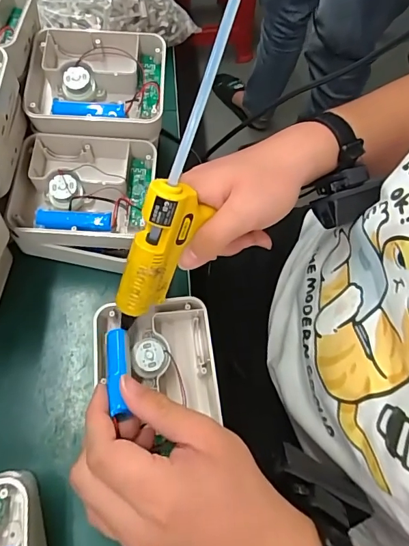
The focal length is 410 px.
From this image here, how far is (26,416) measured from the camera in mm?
381

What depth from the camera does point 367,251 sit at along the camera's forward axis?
1.195 feet

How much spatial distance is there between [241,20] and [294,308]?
1319mm

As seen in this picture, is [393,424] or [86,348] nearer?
[393,424]

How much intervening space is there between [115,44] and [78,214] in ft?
0.557

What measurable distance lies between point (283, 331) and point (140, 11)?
0.409 metres

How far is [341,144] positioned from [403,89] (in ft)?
0.416

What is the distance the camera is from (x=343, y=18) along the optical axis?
0.716m

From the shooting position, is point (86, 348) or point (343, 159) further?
point (86, 348)

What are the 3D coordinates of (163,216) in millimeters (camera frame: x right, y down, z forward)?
(-31, -45, 297)

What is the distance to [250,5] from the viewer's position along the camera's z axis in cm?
132.8

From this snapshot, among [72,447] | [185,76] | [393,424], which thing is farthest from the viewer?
[185,76]

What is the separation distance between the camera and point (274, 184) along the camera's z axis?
31.6 centimetres

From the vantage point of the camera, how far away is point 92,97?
14.47 inches

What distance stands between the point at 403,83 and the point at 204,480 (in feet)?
1.290

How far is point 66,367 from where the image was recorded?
39.1 centimetres

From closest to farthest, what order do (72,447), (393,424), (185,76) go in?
(393,424) < (72,447) < (185,76)

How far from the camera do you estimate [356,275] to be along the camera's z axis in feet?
1.279

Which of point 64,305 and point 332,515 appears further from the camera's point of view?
point 64,305

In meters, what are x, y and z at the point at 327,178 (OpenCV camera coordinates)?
(0.106, -0.088, 0.362)

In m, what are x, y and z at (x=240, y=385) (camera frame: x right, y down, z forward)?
(0.039, 0.125, 0.561)

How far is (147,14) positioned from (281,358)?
1.399 ft

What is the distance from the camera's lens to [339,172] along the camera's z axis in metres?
0.353
